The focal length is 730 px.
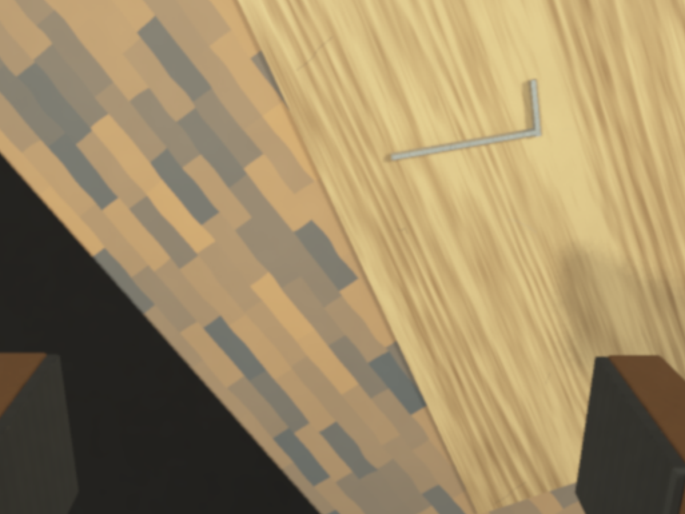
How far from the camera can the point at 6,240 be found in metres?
0.866

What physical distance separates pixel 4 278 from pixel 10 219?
0.346 ft

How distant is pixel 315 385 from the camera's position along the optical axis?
390 millimetres

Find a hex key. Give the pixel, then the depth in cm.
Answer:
[484,139], 33.7 cm

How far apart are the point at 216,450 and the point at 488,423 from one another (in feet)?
2.240

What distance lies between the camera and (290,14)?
12.67 inches

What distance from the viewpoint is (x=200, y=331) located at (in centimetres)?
38.0

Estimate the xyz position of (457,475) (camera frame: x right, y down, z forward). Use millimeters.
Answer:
(64, 122, 408)

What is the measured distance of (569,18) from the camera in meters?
0.321

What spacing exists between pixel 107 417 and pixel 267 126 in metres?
0.605

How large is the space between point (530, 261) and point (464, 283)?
3.4cm

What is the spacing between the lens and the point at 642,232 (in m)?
0.355

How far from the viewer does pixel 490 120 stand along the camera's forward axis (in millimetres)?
337

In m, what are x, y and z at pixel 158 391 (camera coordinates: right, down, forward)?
(-0.244, 0.178, 0.962)

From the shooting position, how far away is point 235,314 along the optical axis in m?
0.376
